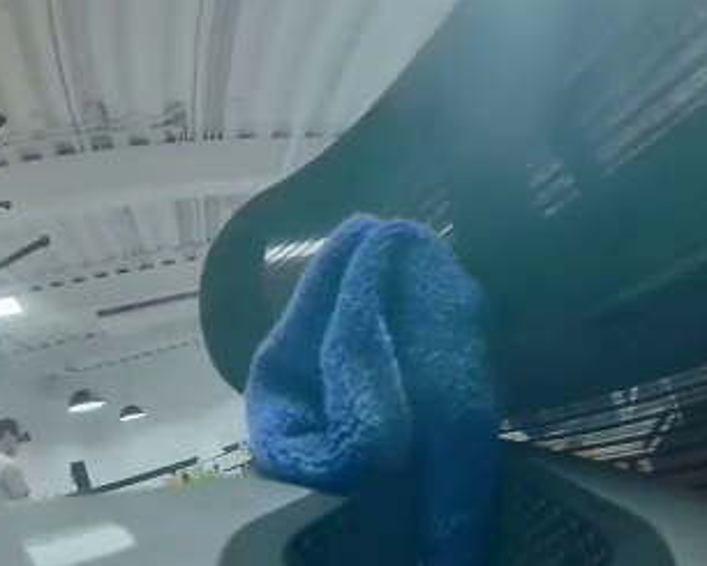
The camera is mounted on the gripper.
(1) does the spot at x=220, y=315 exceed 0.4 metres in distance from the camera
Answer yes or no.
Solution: No.
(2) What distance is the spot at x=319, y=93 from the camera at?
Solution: In camera coordinates, the spot at x=319, y=93 has a depth of 2.30 metres.
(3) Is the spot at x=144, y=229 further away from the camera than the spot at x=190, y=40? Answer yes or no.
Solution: Yes.
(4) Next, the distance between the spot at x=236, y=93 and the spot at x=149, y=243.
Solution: The real-world distance between the spot at x=236, y=93 and the spot at x=149, y=243 is approximately 2.02 metres.
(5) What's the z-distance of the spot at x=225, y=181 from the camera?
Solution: The spot at x=225, y=181 lies at roughly 2.44 metres from the camera.
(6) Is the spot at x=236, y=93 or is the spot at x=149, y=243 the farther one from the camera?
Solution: From the camera's viewpoint, the farther of the spot at x=236, y=93 and the spot at x=149, y=243 is the spot at x=149, y=243.
